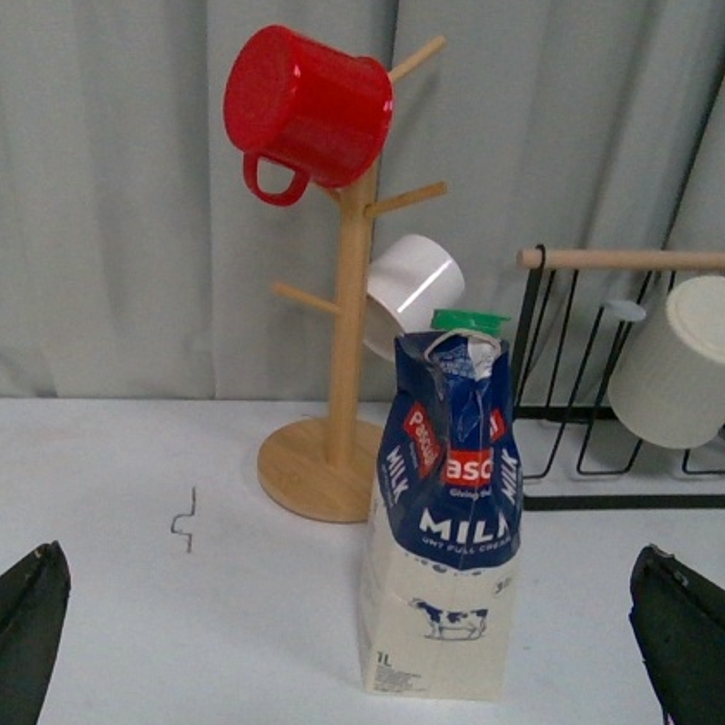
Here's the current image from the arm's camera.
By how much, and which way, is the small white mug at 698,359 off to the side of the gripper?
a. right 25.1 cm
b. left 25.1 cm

a

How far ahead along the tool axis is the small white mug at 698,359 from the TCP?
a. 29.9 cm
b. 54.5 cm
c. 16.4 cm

a

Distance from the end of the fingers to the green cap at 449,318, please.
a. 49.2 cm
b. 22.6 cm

b

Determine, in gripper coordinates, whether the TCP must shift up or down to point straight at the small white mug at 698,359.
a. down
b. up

a

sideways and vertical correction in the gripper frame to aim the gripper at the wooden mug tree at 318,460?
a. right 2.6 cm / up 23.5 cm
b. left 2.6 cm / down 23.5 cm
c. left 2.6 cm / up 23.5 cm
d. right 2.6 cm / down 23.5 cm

d

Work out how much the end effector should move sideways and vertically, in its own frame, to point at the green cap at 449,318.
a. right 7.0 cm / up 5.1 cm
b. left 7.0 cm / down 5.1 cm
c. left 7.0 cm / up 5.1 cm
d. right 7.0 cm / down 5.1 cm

d

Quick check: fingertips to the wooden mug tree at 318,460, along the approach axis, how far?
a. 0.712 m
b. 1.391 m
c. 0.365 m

c

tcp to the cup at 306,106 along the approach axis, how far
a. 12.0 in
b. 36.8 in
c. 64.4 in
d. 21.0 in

a

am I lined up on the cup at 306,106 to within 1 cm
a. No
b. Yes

a

